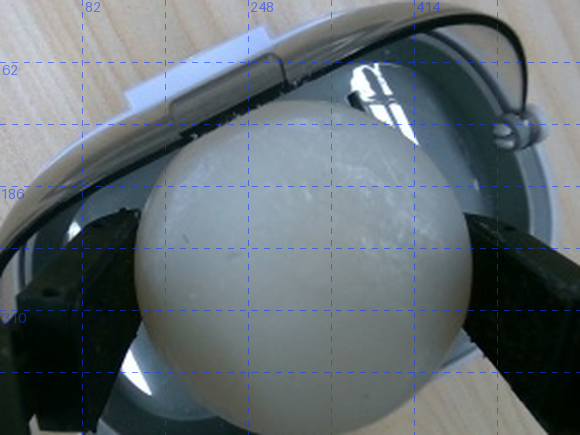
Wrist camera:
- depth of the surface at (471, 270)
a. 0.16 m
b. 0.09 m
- b
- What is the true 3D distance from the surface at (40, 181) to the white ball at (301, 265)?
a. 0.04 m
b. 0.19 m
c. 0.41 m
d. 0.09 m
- d
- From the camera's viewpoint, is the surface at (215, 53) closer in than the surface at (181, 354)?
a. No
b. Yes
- a
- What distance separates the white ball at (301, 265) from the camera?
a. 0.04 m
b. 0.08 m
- b
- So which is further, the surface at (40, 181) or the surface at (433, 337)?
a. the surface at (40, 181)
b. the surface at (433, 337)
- a
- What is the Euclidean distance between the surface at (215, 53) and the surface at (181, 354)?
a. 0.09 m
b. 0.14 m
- a
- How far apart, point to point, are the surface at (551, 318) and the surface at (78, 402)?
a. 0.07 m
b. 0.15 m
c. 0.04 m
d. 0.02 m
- a
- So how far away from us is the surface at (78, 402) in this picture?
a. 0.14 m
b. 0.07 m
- b
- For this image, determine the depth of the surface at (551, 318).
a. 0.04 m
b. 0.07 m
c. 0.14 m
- b
